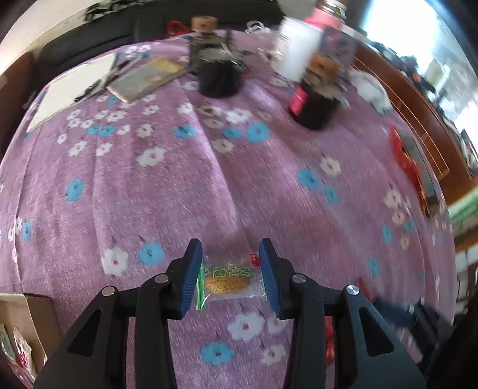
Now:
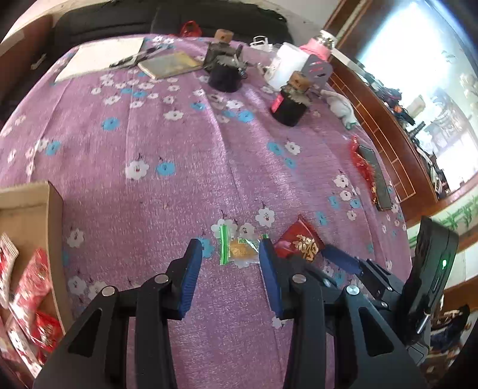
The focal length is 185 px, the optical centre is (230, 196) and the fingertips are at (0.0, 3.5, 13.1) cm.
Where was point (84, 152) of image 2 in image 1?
[55, 235]
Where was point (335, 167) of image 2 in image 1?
[384, 180]
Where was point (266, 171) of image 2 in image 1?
[301, 222]
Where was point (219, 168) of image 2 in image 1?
[229, 238]
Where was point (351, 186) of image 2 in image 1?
[403, 201]
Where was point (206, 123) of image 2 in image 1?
[200, 160]
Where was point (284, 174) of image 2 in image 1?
[326, 220]
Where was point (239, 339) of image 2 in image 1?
out of view
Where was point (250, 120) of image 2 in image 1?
[266, 137]
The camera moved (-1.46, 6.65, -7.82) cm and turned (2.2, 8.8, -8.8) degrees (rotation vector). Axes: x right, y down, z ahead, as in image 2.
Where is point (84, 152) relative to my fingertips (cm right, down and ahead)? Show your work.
In image 1: (55, 235)
Lens distortion: too large to triangulate
Estimated depth: about 16.2 cm
Right of the camera: about -17.1 cm
Down from the camera: about -5.1 cm
From the fingertips = (right, down, depth) - fingertips = (-17.1, -5.1, 16.2) - (0.0, 3.5, 13.1) = (-17.1, -8.6, 3.1) cm
Between the fingers? no
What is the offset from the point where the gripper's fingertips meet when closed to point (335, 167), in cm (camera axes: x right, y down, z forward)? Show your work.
In image 1: (384, 180)
Lens distortion: too large to triangulate
Estimated depth: about 27.9 cm
Right of the camera: about 18.2 cm
Down from the camera: about -5.0 cm
From the fingertips = (right, down, depth) - fingertips = (18.2, -5.0, 27.9) - (0.0, 3.5, 13.1) = (18.2, -8.5, 14.8) cm
Between the fingers? no
